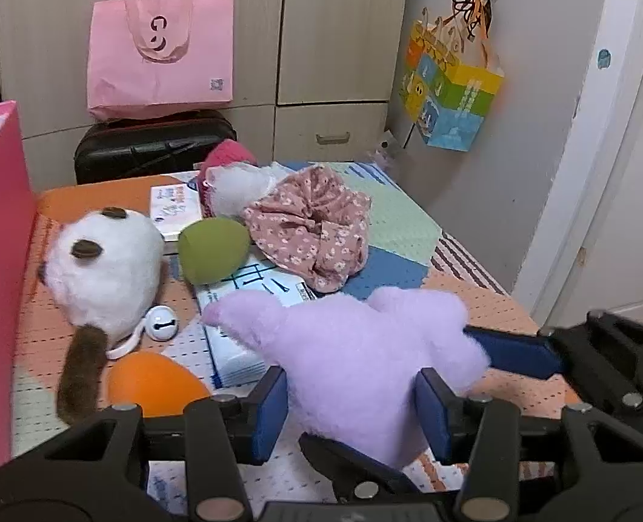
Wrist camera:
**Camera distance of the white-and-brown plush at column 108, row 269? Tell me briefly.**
Somewhere near 9.2 inches.

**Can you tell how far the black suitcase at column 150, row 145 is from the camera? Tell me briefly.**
33.5 inches, roughly.

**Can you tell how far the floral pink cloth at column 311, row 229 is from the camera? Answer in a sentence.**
Its depth is about 12.1 inches.

